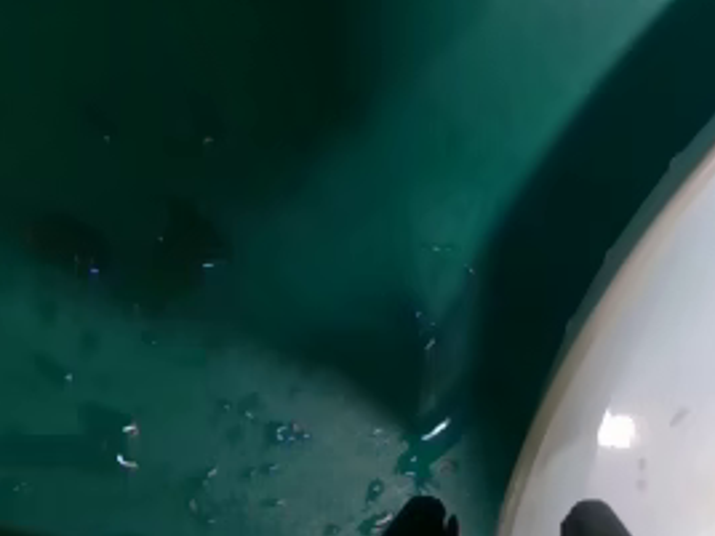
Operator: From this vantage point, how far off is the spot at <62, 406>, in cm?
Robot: 10.8
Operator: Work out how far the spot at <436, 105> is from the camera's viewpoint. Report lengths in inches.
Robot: 3.6
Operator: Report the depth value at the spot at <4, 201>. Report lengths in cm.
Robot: 9.6
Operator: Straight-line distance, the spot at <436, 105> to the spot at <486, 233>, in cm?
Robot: 1.6
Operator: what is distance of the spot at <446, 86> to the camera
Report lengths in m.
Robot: 0.090
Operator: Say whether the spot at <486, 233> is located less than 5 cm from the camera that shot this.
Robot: No.
